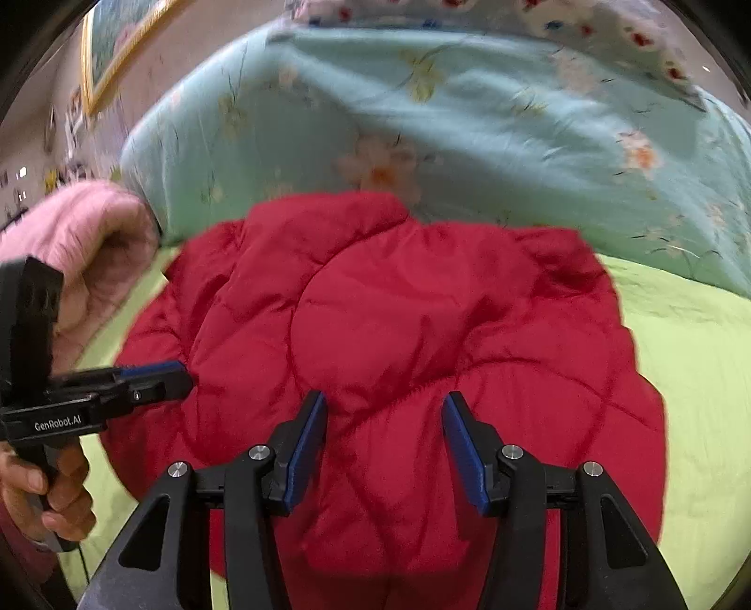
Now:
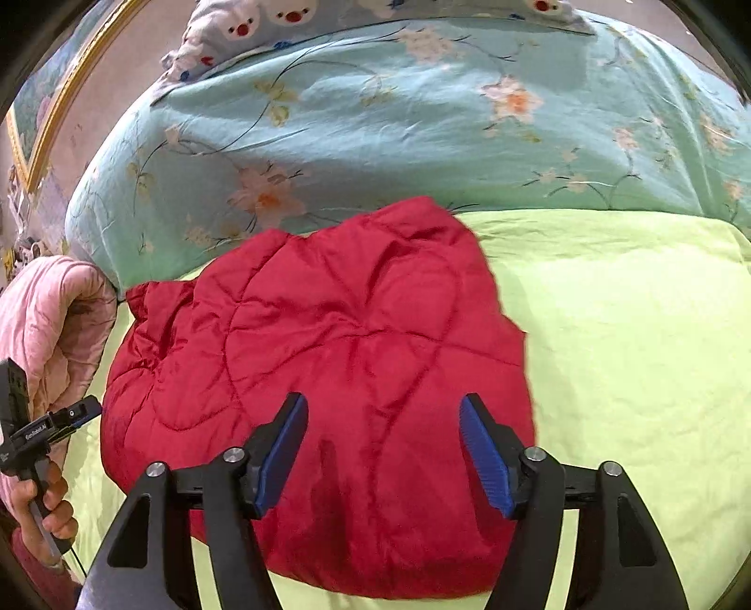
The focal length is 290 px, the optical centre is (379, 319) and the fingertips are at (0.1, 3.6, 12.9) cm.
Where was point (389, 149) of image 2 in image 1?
[529, 164]
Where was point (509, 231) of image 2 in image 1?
[616, 278]
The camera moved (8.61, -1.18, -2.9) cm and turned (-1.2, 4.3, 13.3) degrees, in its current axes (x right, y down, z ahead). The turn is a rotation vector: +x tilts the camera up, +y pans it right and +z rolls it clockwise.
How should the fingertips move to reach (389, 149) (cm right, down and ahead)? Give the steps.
In image 1: (529, 164)
Lens distortion: too large to triangulate
Depth by eye: about 27.7 cm
Right of the camera: about 1.1 cm
Down from the camera: about -18.5 cm
Offset = (right, down, depth) - fingertips = (1.1, -18.5, 27.7) - (0.1, 3.6, 12.9) = (1.0, -22.1, 14.8) cm
Is that point where the fingertips would close? no
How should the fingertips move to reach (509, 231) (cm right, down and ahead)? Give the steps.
In image 1: (616, 278)
Lens distortion: too large to triangulate
Depth by eye: about 29.4 cm
Right of the camera: about 14.7 cm
Down from the camera: about -10.0 cm
Offset = (right, down, depth) - fingertips = (14.7, -10.0, 29.4) - (0.1, 3.6, 12.9) = (14.6, -13.6, 16.5) cm
Is that point where the fingertips would close? no
